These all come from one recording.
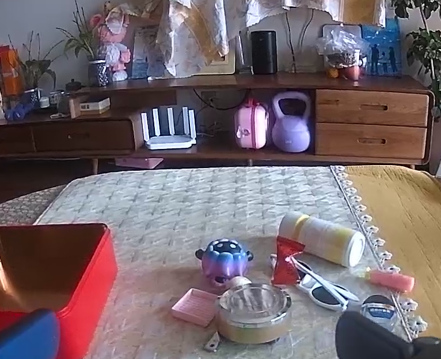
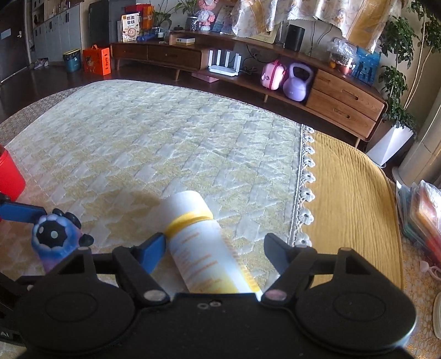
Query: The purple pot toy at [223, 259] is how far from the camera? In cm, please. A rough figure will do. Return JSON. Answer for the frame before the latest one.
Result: {"answer_cm": 46}
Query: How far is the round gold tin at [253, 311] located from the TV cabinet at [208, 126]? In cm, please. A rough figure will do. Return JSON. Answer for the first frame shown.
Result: {"answer_cm": 187}
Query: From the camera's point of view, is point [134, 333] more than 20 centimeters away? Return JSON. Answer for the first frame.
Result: {"answer": true}
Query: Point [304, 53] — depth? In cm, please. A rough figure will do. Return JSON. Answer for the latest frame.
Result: {"answer_cm": 122}
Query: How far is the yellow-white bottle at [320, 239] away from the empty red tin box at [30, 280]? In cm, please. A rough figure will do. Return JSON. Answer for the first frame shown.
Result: {"answer_cm": 37}
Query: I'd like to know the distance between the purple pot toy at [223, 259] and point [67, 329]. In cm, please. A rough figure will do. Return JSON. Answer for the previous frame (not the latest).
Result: {"answer_cm": 19}
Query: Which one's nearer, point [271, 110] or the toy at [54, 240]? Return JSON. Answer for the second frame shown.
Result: {"answer": "toy at [54, 240]"}
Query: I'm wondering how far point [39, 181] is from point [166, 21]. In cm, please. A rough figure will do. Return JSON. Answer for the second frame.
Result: {"answer_cm": 210}
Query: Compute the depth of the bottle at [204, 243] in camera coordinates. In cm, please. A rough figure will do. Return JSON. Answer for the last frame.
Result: {"answer_cm": 13}
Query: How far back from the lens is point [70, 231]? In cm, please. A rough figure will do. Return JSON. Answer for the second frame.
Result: {"answer_cm": 13}
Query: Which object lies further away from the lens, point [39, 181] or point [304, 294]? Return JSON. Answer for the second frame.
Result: {"answer": "point [39, 181]"}
